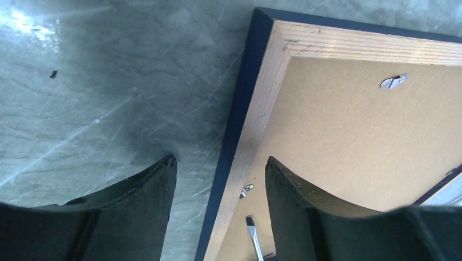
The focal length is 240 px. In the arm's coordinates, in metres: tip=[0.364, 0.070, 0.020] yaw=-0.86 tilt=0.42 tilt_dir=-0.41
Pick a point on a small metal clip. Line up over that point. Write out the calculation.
Small metal clip: pixel (390, 82)
Spot straight below the gripper: (220, 159)
Gap right in the image ≈ 0.125 m
Gap up in the image ≈ 0.032 m
Image right, in the arm's axes = (cos(yaw), sin(yaw)) = (cos(-0.86), sin(-0.86)) = (0.652, -0.758)
Image up, in the arm's axes = (-sin(yaw), cos(yaw)) = (0.758, 0.652)
Move = gap right × image right + gap up × image up = 0.125 × (0.652, -0.758) + 0.032 × (0.758, 0.652) = (0.106, -0.074) m
Target = tip + move = (0.364, 0.070) + (0.106, -0.074) = (0.470, -0.004) m
Distance to move = √(0.106² + (-0.074)²) = 0.129 m
Lined up already (within 0.02 m)? 0.129 ≥ 0.02, so no
